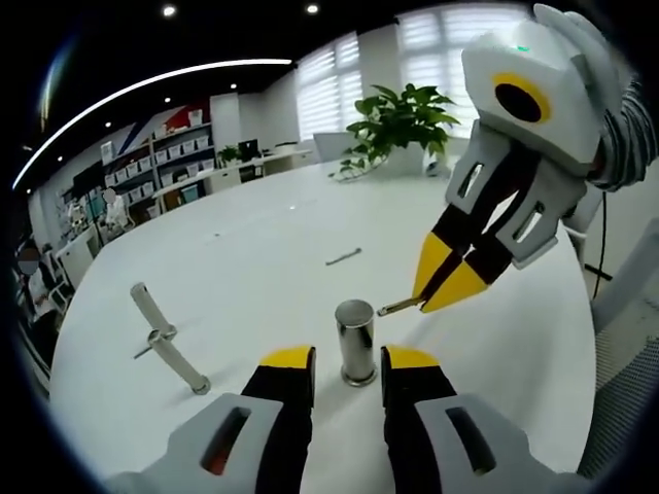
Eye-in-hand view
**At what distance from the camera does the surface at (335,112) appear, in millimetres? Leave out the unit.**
3000

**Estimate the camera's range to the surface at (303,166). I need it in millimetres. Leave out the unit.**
2940

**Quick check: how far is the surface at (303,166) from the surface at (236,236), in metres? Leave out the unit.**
2.862

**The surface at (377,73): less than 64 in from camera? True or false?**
false

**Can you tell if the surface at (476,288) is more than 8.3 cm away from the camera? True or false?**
true

